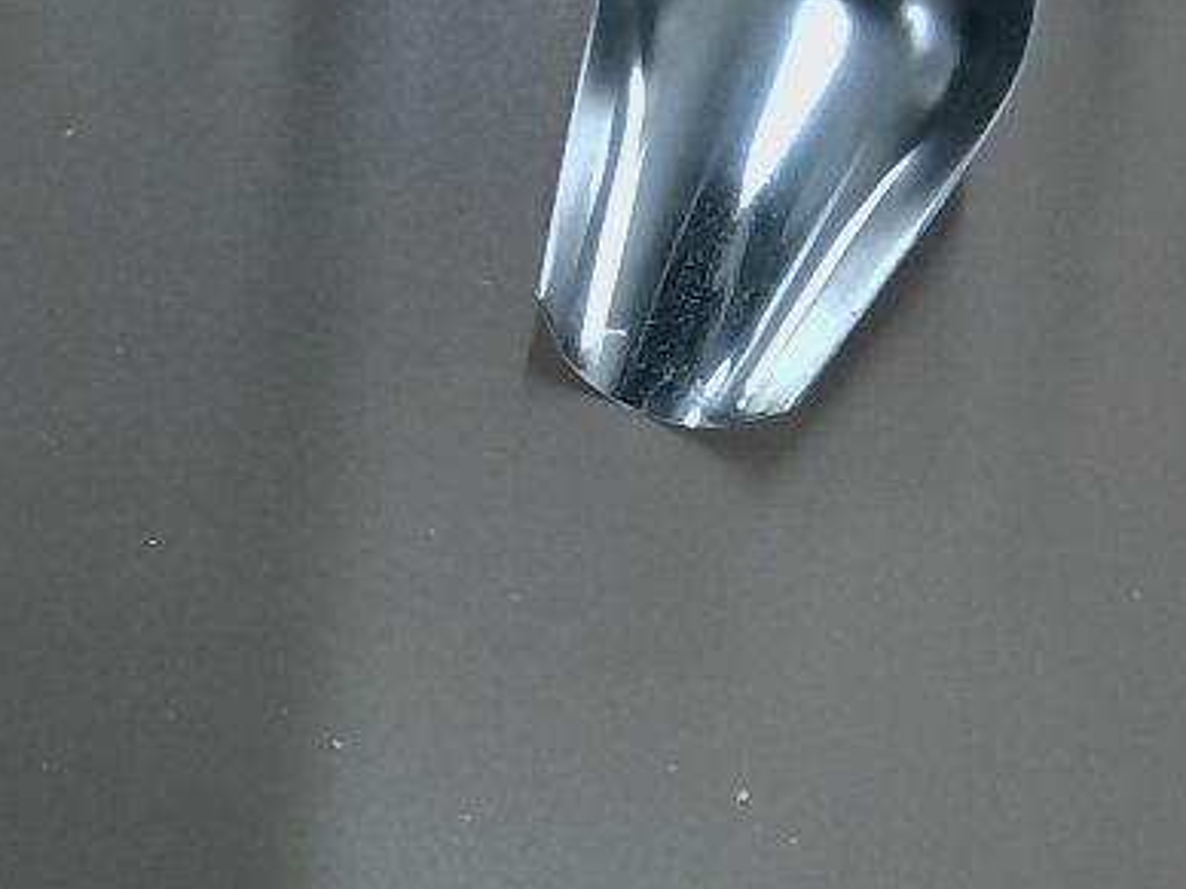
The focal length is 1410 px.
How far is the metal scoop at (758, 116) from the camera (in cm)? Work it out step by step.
Real size ≈ 9.3 cm
Endpoints: (581, 76), (965, 164)
Size in the image = √((965 - 581)² + (164 - 76)²) = 394 px
Distance from the camera = focal length × real size / size in the image = 1410 × 9.3 / 394 = 33.3 cm
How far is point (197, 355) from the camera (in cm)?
35.4
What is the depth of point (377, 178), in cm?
35.5
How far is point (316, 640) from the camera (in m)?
0.356
